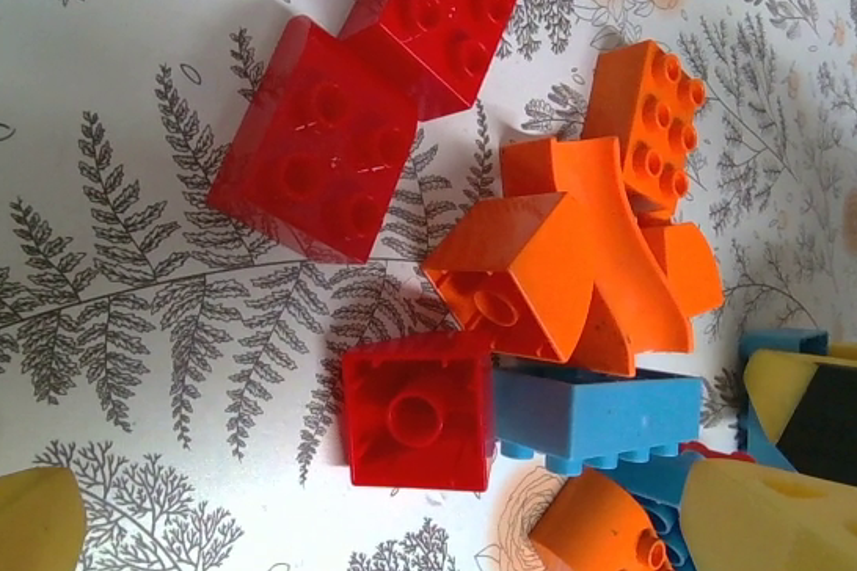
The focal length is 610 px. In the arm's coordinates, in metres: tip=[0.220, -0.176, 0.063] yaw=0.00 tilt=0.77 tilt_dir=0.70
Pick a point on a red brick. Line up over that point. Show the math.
Red brick: at (415, 413)
Spot straight below the gripper: (245, 427)
Gap right in the picture ≈ 0.035 m
Gap up in the picture ≈ 0.001 m
Picture right, in the arm's axes = (cos(yaw), sin(yaw)) = (cos(0.00), sin(0.00)) = (1.000, 0.000)
Picture up, in the arm's axes = (-sin(yaw), cos(yaw)) = (0.000, 1.000)
Move = gap right · picture right + gap up · picture up = 0.035 · (1.000, 0.000) + 0.001 · (0.000, 1.000) = (0.035, 0.001) m
Goal = tip + move = (0.220, -0.176) + (0.035, 0.001) = (0.255, -0.175) m
Length of the move = √(0.035² + 0.001²) = 0.035 m
Lined up before the move (within 0.02 m)? 0.035 ≥ 0.02, so no
